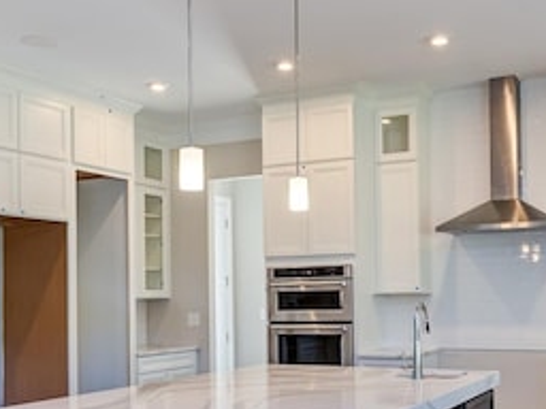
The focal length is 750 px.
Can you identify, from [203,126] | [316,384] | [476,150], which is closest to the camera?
[316,384]

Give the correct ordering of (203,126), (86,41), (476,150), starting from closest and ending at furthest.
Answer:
(86,41)
(476,150)
(203,126)

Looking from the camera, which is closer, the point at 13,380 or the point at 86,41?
the point at 86,41

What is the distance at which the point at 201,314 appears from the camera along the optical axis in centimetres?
675

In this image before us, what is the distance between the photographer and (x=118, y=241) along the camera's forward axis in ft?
20.2

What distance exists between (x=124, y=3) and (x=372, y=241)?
8.15 feet

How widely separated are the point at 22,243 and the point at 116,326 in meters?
0.95

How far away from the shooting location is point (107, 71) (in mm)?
5398

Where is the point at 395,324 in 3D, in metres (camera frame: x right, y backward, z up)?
(0.97, -5.77, -0.95)

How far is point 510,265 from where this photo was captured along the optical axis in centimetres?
543

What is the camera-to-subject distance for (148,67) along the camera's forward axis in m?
5.29

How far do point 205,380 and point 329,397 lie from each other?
0.84m

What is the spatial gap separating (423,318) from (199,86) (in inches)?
115

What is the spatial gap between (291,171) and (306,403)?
10.6 feet

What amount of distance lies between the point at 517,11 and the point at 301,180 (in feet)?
5.31

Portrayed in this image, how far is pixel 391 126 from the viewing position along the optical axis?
5783 mm

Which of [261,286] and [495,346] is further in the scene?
[261,286]

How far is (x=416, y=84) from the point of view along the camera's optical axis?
560 centimetres

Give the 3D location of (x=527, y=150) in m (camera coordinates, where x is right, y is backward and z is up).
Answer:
(1.88, -5.47, 0.39)

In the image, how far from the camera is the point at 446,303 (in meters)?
5.61

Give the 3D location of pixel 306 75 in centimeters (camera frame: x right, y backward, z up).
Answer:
(24, -539, 89)

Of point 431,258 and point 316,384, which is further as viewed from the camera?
point 431,258

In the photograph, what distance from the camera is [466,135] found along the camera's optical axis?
570 centimetres
